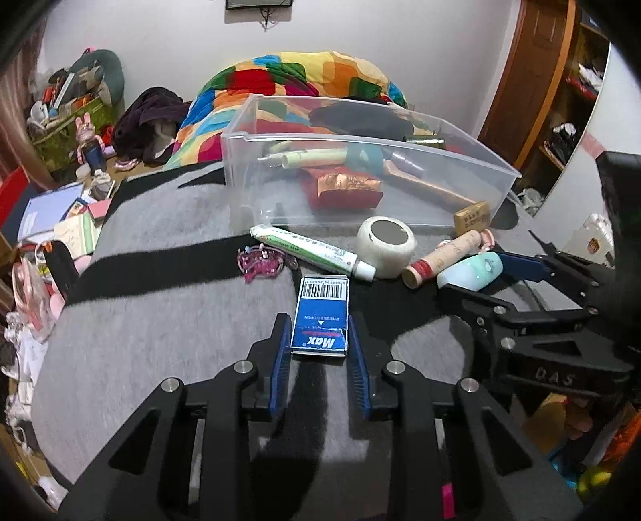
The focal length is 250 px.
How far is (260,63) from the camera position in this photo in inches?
24.76

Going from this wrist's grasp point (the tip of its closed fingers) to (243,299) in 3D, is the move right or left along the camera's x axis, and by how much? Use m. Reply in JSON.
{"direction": "left", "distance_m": 0.044}

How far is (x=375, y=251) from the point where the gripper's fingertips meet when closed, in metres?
0.05

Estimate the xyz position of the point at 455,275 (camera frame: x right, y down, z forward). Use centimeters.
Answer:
(8.8, 1.1, 14.4)

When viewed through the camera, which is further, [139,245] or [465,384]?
[139,245]

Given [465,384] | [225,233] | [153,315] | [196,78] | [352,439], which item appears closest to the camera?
[465,384]

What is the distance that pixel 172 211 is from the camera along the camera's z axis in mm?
176

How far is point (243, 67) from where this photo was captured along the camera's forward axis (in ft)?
2.00

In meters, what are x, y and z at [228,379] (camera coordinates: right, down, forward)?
(-0.029, 0.038, 0.067)

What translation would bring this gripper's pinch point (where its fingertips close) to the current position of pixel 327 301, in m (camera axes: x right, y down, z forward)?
(0.004, -0.012, 0.000)

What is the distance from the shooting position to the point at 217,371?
104mm

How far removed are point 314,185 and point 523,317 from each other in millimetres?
148

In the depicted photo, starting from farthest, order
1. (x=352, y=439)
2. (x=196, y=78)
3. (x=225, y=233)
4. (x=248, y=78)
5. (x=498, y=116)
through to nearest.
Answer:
(x=498, y=116), (x=196, y=78), (x=248, y=78), (x=225, y=233), (x=352, y=439)

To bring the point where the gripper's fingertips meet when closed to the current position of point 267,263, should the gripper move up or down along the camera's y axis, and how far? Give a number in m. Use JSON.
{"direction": "up", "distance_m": 0.031}

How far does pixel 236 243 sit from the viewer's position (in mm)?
165

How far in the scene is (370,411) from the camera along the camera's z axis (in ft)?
0.20

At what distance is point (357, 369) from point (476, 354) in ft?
0.30

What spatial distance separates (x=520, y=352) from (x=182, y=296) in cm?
17.9

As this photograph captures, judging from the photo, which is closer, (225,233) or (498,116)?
(225,233)

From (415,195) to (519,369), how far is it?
14.3 centimetres

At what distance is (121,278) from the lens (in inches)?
5.03

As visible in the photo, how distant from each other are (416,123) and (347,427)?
0.33 m

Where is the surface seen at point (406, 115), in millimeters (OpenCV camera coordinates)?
(109, -183, 263)

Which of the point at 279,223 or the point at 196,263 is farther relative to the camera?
the point at 279,223

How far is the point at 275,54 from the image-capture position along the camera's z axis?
26.35 inches

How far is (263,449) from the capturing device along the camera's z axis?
8.1 cm
